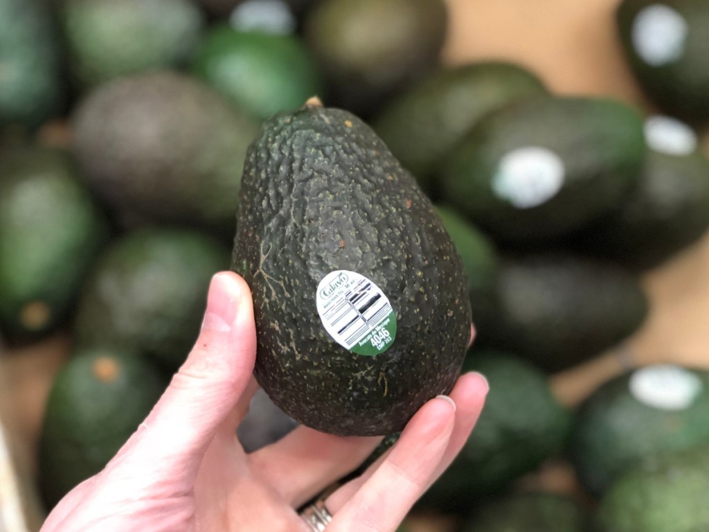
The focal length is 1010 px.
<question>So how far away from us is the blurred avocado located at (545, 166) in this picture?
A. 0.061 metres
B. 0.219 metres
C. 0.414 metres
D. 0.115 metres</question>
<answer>C.</answer>
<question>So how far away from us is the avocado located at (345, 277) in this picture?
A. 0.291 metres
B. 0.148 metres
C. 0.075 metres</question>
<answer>A.</answer>
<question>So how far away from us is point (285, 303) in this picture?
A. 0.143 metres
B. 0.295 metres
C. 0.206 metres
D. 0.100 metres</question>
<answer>B.</answer>
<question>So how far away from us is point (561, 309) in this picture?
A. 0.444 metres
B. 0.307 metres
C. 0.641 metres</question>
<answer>A.</answer>
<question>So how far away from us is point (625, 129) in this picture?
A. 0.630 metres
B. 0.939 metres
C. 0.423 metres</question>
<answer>C.</answer>
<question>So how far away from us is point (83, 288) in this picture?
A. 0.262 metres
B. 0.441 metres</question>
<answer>B.</answer>
